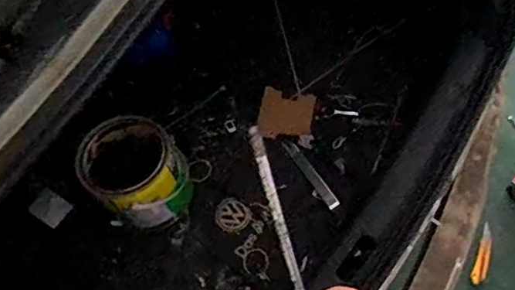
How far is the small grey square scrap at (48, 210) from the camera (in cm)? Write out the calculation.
Edge pixels: (36, 197), (64, 218)
True size ~ 6.6 cm
Apparent size = sqrt((64 - 36)**2 + (218 - 197)**2) = 35 px
Focal length ~ 520 px
Depth = focal length * true size / apparent size = 520 * 6.6 / 35 = 98.1 cm
